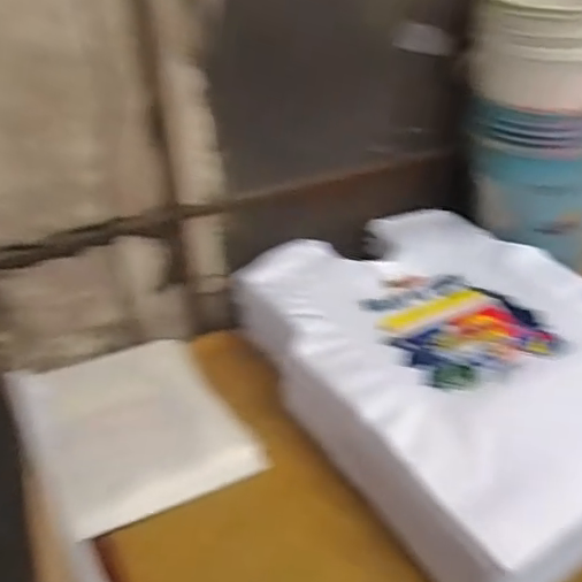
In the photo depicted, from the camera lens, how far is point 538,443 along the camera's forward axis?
82.2 cm

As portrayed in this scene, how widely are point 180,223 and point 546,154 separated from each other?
65.9 cm

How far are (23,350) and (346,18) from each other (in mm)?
780

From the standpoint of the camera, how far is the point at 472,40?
1.18 m

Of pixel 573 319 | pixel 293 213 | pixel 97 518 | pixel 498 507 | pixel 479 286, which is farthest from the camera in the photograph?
pixel 293 213

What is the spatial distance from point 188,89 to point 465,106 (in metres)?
0.51

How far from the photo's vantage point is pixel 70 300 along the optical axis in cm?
115.3

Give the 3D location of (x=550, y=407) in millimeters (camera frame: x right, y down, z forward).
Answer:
(370, 166, 873)

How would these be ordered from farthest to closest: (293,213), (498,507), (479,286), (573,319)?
(293,213)
(479,286)
(573,319)
(498,507)

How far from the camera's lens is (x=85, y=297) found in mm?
1168

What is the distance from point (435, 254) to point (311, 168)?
0.29 metres

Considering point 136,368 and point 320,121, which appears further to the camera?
point 320,121

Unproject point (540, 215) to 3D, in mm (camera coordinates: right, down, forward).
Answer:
(474, -144, 1189)

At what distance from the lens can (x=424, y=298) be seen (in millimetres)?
1132

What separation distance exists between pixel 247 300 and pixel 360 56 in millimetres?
485

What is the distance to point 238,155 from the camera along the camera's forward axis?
48.99 inches

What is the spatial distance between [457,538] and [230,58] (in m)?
0.86

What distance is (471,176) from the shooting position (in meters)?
1.26

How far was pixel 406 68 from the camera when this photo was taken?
122.6 centimetres

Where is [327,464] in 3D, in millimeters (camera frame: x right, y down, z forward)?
(56, 258, 956)

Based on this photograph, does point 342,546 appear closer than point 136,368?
Yes

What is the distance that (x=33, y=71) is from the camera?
3.184ft
